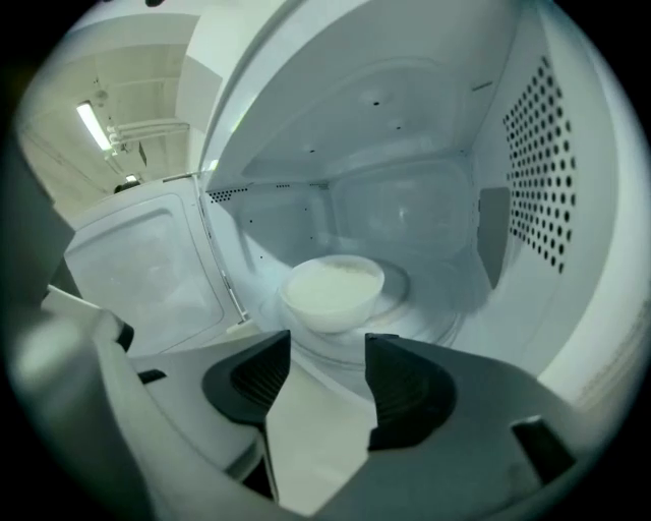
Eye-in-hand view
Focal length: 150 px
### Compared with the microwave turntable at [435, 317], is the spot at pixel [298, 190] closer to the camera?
no

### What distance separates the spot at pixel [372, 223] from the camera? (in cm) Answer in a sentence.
The spot at pixel [372, 223] has a depth from the camera of 31.3 centimetres.

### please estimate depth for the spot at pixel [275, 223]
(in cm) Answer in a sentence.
From the look of it, the spot at pixel [275, 223] is 27.1 centimetres from the camera.

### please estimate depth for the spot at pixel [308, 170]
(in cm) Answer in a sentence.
Along the camera's viewing axis, the spot at pixel [308, 170] is 24.8 centimetres out.

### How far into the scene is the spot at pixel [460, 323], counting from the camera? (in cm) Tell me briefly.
The depth of the spot at pixel [460, 323] is 11.6 centimetres.

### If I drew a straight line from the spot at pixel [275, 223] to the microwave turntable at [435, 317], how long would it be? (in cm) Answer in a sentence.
The direct distance between the spot at pixel [275, 223] and the microwave turntable at [435, 317] works out to 28.1 centimetres.

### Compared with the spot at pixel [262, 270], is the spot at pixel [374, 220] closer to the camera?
no

